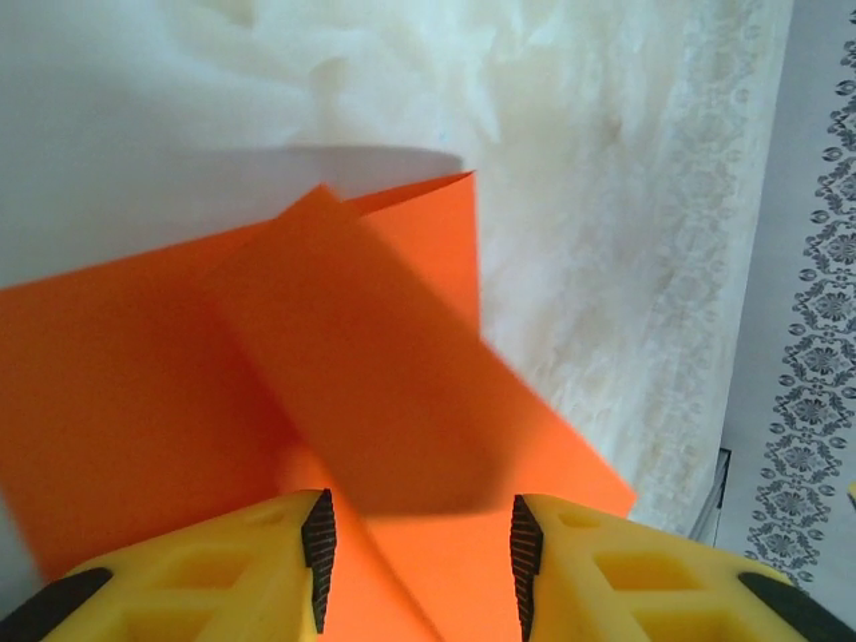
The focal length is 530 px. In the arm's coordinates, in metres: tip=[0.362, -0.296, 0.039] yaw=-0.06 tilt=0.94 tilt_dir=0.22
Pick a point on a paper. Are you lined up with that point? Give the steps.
Paper: at (134, 388)
Where the gripper would land if lowered vertically: (423, 517)
Offset right in the picture ≈ -0.037 m
Offset up in the picture ≈ 0.030 m
Picture right, in the arm's axes = (cos(yaw), sin(yaw)) = (cos(-0.06), sin(-0.06)) = (0.998, -0.060)
Picture up, in the arm's axes = (-sin(yaw), cos(yaw)) = (0.060, 0.998)
Move = offset right × picture right + offset up × picture up = -0.037 × (0.998, -0.060) + 0.030 × (0.060, 0.998) = (-0.035, 0.032) m
New position = tip + move = (0.362, -0.296) + (-0.035, 0.032) = (0.327, -0.264) m
Distance to move = √((-0.035)² + 0.032²) = 0.047 m
Lined up (within 0.02 m)? 0.047 ≥ 0.02, so no
